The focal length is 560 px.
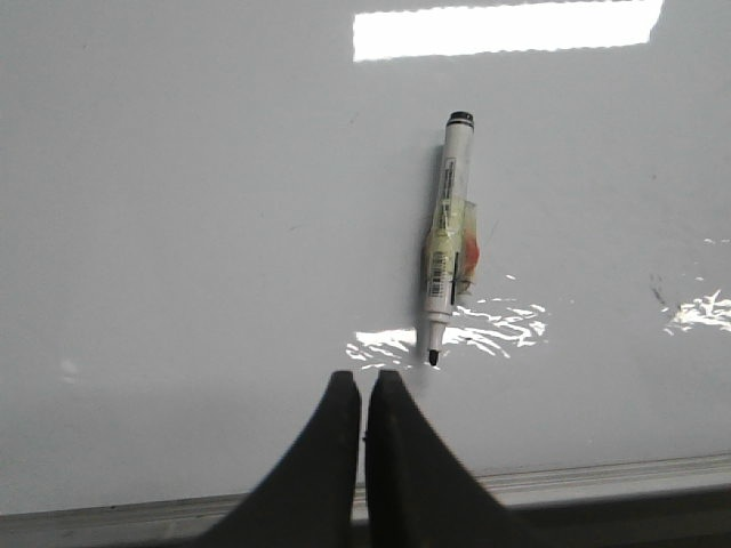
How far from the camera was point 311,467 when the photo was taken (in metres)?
0.08

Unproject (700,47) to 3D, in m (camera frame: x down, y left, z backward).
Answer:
(-0.128, -0.210, -0.356)

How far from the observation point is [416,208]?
32.0cm

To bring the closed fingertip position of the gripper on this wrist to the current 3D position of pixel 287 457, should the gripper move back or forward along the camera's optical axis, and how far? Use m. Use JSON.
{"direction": "back", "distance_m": 0.036}

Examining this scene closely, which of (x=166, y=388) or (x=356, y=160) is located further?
(x=356, y=160)

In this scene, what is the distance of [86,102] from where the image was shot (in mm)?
313

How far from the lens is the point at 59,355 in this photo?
11.18 inches

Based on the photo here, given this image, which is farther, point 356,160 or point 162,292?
point 356,160

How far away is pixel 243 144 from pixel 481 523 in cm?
28.1

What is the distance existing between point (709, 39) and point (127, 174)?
1.185 ft

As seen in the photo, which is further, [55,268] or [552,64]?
[552,64]

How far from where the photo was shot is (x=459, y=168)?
0.30 meters

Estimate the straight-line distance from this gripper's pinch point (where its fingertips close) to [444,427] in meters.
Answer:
0.20

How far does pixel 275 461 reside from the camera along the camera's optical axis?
0.936 ft

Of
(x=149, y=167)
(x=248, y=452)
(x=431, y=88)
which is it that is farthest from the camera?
(x=431, y=88)

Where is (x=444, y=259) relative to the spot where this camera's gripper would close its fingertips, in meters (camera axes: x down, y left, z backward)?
(-0.029, -0.041, -0.172)

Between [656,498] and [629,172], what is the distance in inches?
7.08

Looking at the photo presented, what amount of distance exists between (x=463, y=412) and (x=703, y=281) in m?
0.16

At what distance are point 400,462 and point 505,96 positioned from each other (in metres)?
0.30

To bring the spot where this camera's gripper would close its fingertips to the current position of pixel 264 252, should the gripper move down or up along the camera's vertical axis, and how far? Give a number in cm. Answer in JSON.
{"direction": "up", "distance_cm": 3.2}

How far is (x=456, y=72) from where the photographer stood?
0.34m

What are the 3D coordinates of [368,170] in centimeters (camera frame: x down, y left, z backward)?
(-4.6, -0.1, -32.2)

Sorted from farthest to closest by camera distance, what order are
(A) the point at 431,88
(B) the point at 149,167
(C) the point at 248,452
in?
(A) the point at 431,88, (B) the point at 149,167, (C) the point at 248,452

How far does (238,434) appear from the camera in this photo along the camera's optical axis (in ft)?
0.94

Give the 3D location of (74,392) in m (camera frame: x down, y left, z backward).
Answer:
(0.070, 0.144, -0.281)

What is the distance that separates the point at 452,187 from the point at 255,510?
247mm

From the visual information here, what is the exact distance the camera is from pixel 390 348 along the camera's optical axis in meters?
0.30
